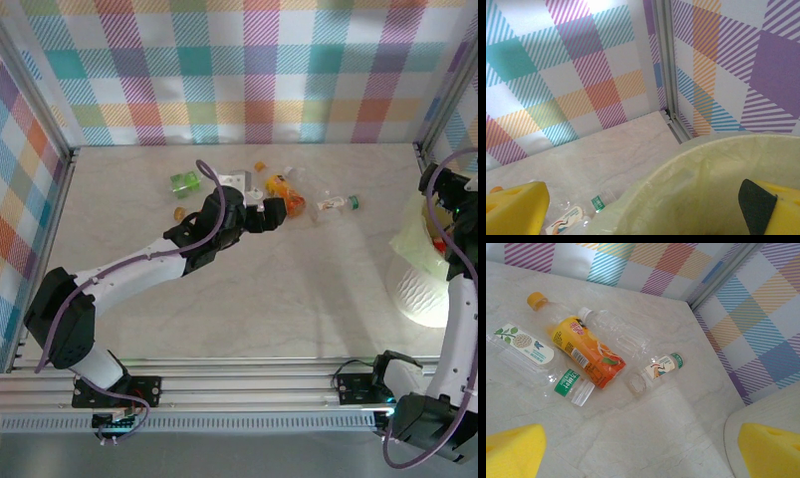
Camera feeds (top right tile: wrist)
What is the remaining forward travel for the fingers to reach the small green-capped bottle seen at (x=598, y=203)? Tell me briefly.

Around 227 mm to go.

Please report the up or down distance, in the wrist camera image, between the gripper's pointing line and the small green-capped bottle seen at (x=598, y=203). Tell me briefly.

Offset is 282 mm down.

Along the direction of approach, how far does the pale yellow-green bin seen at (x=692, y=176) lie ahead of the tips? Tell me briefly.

Around 82 mm forward.

